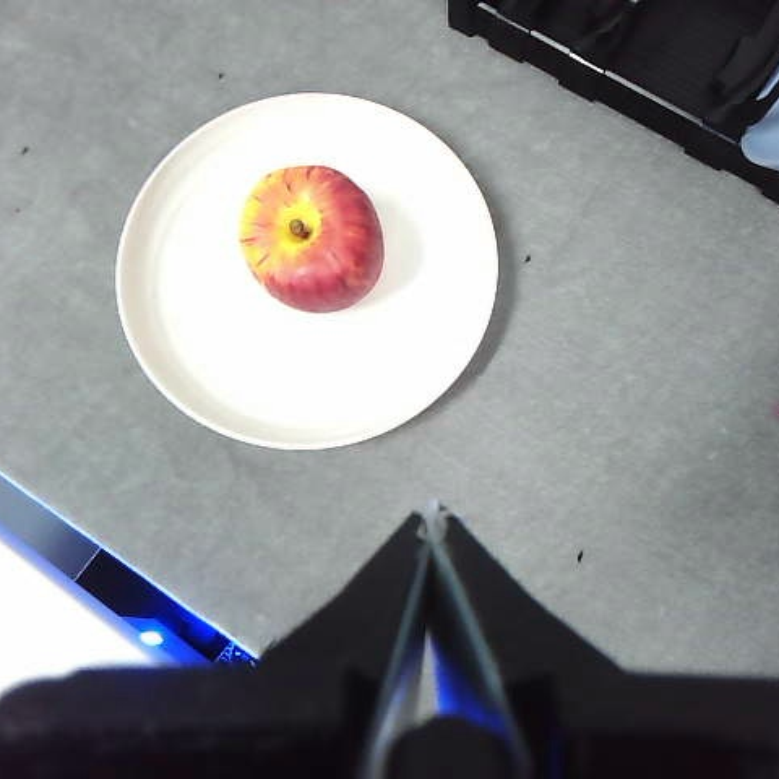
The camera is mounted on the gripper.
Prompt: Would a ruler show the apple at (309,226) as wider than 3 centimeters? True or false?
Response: true

